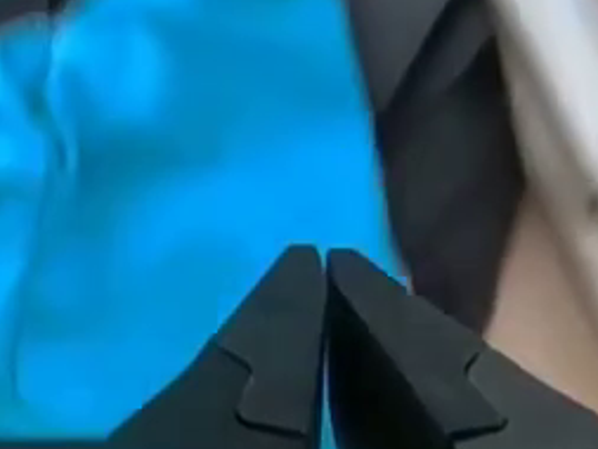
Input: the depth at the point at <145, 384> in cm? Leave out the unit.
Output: 28.6
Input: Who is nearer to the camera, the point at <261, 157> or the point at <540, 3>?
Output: point at <540, 3>
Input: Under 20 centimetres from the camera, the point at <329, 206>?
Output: no
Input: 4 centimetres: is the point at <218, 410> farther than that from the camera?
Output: yes
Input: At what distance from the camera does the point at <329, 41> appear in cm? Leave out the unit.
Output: 32.6
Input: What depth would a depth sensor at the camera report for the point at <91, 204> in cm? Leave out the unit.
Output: 30.6
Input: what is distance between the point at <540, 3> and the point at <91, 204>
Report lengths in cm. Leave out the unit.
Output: 18.2
